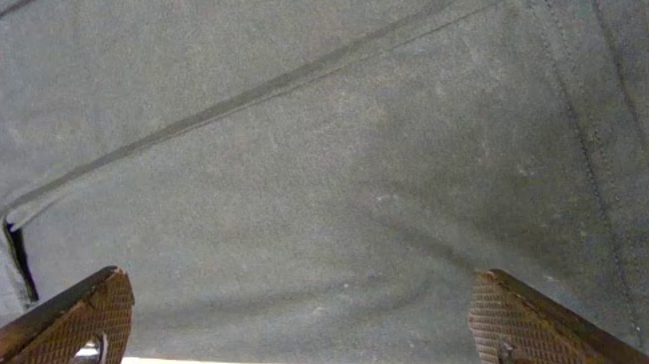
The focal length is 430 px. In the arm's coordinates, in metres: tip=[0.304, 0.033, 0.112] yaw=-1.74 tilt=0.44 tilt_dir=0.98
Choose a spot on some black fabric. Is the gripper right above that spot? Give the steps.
Black fabric: at (321, 92)
Where the gripper would land: (404, 149)
Offset right in the image ~ -0.044 m
Offset up in the image ~ 0.024 m
Image right, in the arm's axes = (cos(yaw), sin(yaw)) = (cos(-1.74), sin(-1.74)) = (-0.168, -0.986)
Image up, in the arm's axes = (-sin(yaw), cos(yaw)) = (0.986, -0.168)
Move = offset right * image right + offset up * image up = -0.044 * (-0.168, -0.986) + 0.024 * (0.986, -0.168) = (0.031, 0.039) m
Target = tip + move = (0.304, 0.033) + (0.031, 0.039) = (0.335, 0.072) m
Distance to move = sqrt(0.031**2 + 0.039**2) = 0.050 m
Lined up (within 0.02 m)? 0.050 >= 0.02, so no
